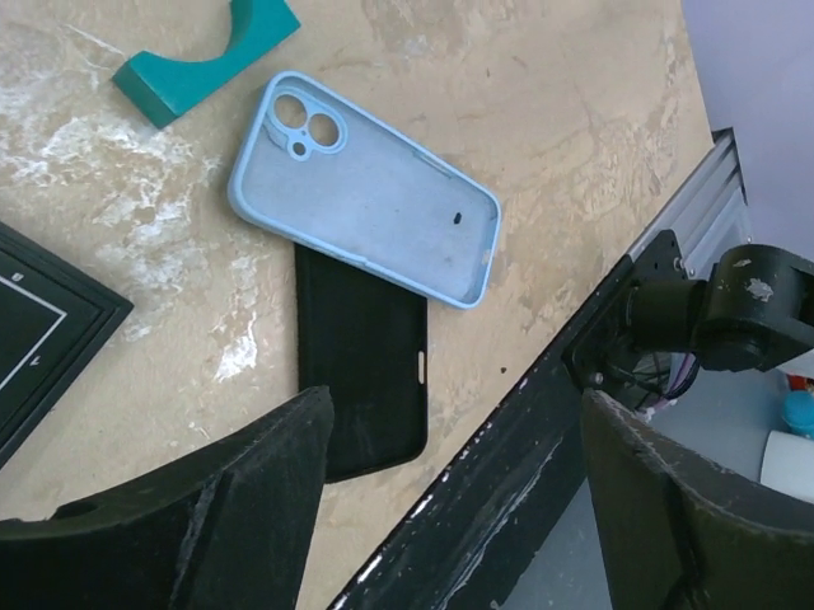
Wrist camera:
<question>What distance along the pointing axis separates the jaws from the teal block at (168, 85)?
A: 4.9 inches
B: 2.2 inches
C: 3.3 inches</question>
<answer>A: 4.9 inches</answer>
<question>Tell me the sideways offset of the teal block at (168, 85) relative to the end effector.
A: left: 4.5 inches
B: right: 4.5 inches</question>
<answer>A: left: 4.5 inches</answer>
